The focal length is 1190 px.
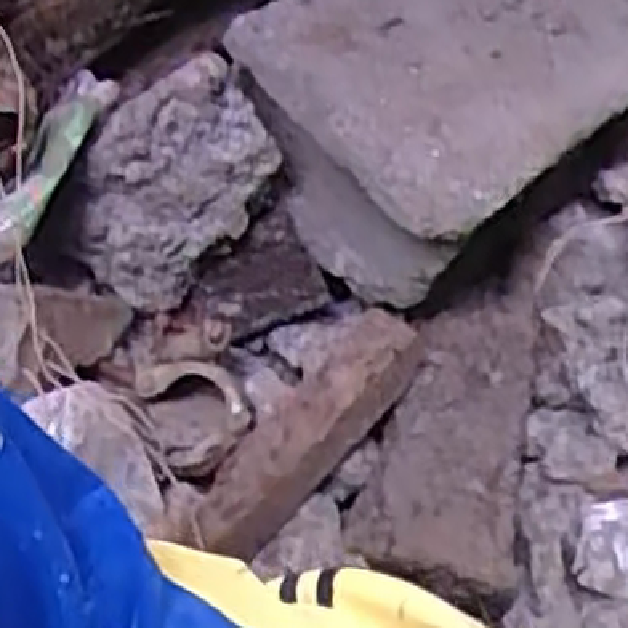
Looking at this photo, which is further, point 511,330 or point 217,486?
point 511,330

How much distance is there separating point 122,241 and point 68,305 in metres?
0.059

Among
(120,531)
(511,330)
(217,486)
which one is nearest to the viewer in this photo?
(120,531)

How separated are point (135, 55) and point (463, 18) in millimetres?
257

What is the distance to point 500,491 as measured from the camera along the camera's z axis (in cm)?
78.1

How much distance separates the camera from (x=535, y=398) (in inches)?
33.26

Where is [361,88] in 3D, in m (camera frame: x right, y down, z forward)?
(0.030, -0.141, 0.732)

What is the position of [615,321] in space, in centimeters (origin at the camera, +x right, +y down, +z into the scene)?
(21.8, 0.4, 86.5)

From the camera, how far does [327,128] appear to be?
0.727m

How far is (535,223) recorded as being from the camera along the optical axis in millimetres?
897

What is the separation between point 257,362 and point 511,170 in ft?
0.838

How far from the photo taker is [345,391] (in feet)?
2.495

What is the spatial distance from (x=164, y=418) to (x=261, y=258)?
5.06 inches

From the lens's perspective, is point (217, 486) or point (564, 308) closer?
point (217, 486)

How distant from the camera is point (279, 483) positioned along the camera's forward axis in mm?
741

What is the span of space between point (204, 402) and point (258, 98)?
8.48 inches

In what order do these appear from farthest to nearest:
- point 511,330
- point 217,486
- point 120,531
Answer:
1. point 511,330
2. point 217,486
3. point 120,531

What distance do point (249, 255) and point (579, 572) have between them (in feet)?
0.982

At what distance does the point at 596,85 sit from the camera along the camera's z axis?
77.0cm

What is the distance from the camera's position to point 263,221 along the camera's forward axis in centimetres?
81.4

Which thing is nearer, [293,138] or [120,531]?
[120,531]

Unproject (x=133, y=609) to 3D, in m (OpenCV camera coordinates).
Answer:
(-0.061, 0.099, 0.411)

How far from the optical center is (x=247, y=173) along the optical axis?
2.555 ft
